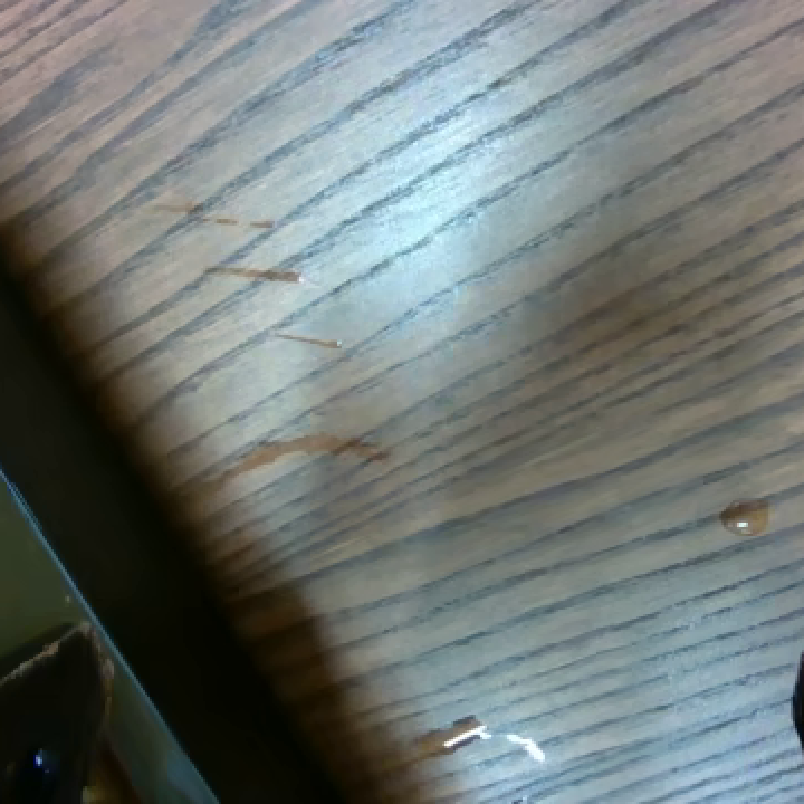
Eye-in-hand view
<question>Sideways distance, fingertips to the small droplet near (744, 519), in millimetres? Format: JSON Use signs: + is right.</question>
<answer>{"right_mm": 64}</answer>
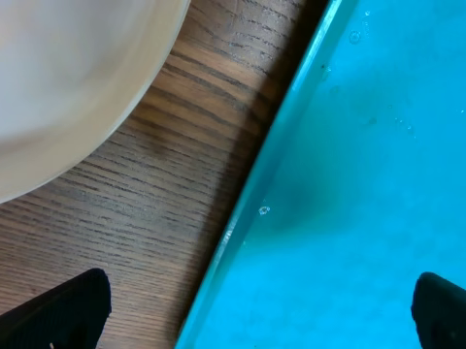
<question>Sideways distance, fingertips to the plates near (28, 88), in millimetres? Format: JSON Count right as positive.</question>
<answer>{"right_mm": -78}</answer>
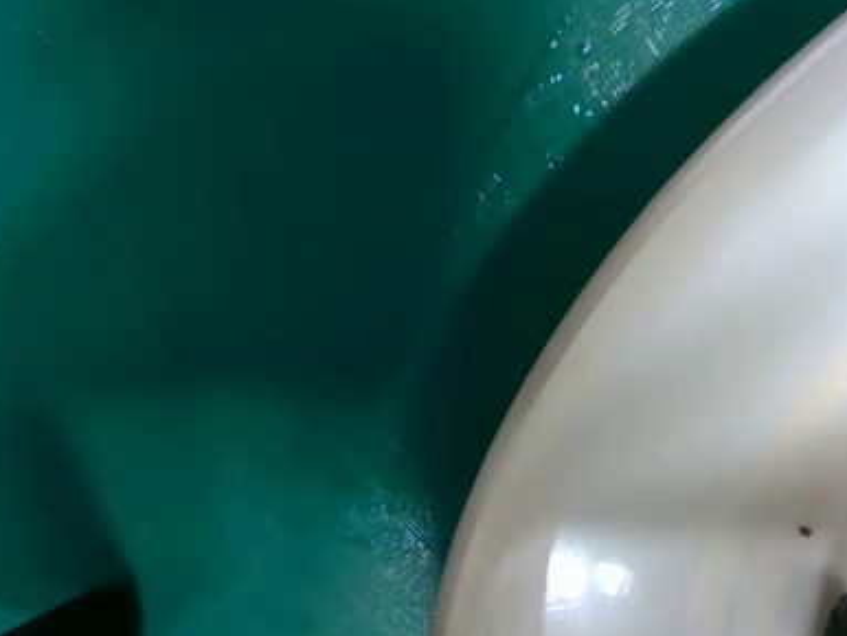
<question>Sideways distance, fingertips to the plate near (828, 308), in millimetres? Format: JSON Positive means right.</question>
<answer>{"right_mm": 44}</answer>
